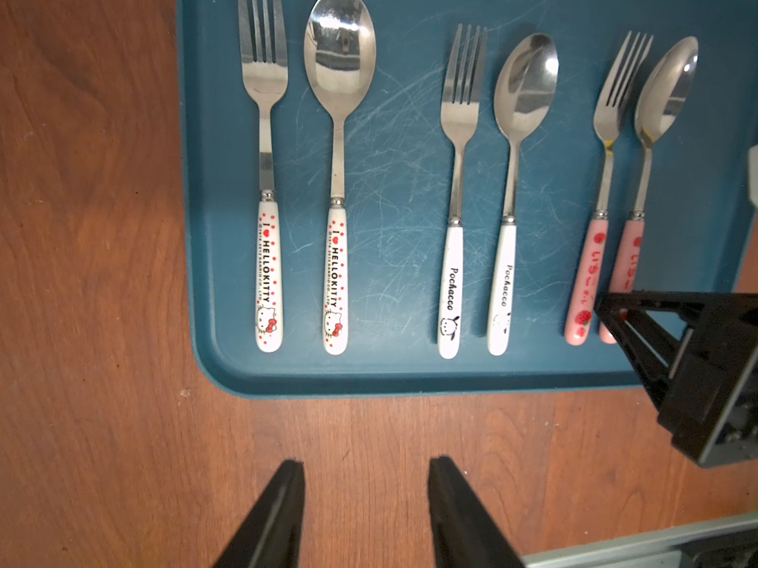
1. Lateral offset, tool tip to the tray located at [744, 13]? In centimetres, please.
23.8 centimetres right.
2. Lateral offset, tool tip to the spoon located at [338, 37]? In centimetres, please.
1.6 centimetres left.
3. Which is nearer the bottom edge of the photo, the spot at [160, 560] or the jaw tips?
The spot at [160, 560].
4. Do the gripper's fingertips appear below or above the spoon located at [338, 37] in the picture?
Below.
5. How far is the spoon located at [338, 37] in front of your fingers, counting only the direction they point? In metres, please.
0.129 metres.
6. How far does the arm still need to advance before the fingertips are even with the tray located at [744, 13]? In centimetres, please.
19.7 centimetres.
